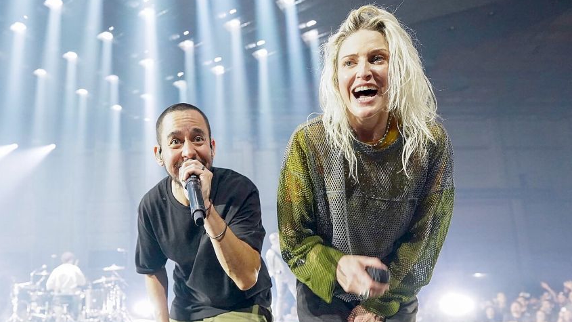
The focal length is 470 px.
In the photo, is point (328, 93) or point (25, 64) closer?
point (328, 93)

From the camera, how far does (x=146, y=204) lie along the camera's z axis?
1.59 meters

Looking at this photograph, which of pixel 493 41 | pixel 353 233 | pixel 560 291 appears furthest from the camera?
pixel 493 41

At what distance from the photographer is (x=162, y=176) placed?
856cm

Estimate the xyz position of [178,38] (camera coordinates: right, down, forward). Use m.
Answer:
(-1.74, -1.97, 7.54)

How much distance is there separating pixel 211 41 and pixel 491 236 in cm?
544

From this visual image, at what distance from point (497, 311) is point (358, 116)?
6.15 meters

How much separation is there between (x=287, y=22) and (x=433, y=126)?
6.52 meters

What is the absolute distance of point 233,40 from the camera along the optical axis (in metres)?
7.68

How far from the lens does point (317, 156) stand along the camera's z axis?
3.93 ft

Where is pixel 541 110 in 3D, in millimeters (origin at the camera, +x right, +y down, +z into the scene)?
(4113, -806, 7611)

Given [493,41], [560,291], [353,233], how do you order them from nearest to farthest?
[353,233] → [560,291] → [493,41]

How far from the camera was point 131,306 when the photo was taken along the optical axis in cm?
778

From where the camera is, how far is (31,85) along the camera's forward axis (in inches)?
303

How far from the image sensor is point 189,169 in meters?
1.20

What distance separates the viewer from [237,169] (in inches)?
319

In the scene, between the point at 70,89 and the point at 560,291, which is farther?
the point at 70,89

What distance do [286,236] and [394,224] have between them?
0.94 feet

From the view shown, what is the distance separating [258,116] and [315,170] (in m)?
7.22

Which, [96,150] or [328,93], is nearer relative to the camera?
[328,93]

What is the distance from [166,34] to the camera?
7.43 metres

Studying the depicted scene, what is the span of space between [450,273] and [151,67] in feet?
19.1

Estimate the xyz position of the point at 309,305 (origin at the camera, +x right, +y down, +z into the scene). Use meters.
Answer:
(0.06, 0.38, 1.23)
